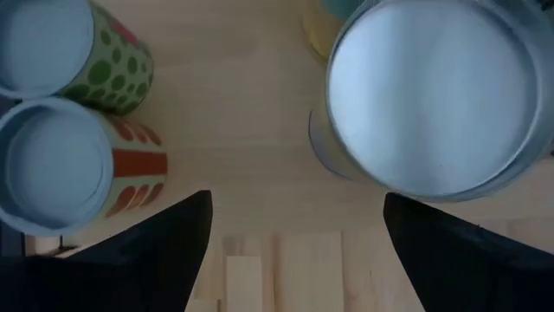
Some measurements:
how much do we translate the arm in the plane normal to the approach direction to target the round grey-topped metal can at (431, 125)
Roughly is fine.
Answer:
Right by 37 millimeters, up by 36 millimeters
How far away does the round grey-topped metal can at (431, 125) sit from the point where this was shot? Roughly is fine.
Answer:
85 millimeters
